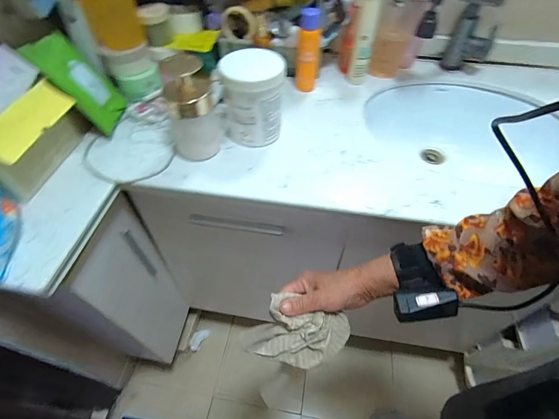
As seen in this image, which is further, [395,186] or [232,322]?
[232,322]

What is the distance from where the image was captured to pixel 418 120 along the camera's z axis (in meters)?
0.84

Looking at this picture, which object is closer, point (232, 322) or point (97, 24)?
point (97, 24)

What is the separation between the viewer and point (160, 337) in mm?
1002

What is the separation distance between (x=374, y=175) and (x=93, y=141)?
0.68 meters

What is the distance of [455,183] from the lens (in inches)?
34.16

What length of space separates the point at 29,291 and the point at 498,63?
1091 millimetres

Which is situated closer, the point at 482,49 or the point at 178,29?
the point at 178,29

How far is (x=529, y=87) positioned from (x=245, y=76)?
0.72 m

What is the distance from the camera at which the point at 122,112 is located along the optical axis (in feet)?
2.16

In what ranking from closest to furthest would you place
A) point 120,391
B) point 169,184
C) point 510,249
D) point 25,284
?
point 510,249 < point 25,284 < point 169,184 < point 120,391

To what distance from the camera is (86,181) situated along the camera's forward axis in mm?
555

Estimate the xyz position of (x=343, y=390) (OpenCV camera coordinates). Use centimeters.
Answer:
(22.5, 63.3, 111.5)

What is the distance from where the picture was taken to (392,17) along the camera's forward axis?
67.4 cm

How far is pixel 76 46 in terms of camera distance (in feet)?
1.97

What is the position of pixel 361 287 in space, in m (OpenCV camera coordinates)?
(0.105, 0.099, 0.407)

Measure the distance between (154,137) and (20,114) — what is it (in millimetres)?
208

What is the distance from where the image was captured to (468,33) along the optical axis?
74.7cm

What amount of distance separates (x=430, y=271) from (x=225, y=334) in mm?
1003

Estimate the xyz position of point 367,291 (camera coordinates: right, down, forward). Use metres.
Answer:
(0.113, 0.105, 0.410)

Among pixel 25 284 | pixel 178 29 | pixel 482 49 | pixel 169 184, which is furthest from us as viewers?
pixel 482 49

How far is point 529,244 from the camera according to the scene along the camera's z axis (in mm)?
346

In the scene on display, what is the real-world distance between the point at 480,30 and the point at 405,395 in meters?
1.12
